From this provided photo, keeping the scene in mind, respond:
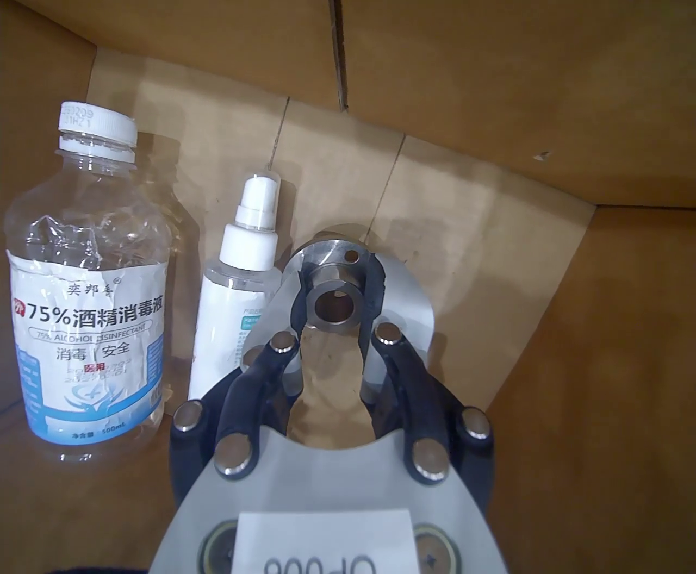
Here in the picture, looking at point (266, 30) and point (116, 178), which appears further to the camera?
point (116, 178)

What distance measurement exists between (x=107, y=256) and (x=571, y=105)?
0.544 ft

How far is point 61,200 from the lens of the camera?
0.323ft

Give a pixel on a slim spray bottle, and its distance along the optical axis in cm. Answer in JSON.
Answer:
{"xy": [233, 305], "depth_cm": 12.0}

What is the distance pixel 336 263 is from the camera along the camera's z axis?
4.82 inches

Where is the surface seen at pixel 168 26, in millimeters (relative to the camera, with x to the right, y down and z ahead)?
(-59, -90, 84)

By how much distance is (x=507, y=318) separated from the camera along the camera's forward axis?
14.6cm

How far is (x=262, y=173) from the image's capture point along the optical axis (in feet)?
0.42

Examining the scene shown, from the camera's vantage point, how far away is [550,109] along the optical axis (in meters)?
0.07

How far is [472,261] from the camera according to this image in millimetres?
139

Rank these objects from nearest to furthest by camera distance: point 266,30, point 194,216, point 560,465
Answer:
point 266,30 < point 560,465 < point 194,216

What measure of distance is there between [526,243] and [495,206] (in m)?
0.03

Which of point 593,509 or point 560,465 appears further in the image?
point 560,465

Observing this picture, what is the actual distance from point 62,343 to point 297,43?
145mm

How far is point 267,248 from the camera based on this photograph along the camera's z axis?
12.4 centimetres

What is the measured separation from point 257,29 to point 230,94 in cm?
6.1

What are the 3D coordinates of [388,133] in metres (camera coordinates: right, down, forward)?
(0.025, -0.072, 0.126)

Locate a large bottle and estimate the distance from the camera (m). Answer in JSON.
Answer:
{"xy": [86, 305], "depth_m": 0.103}

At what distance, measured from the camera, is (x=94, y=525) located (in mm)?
112
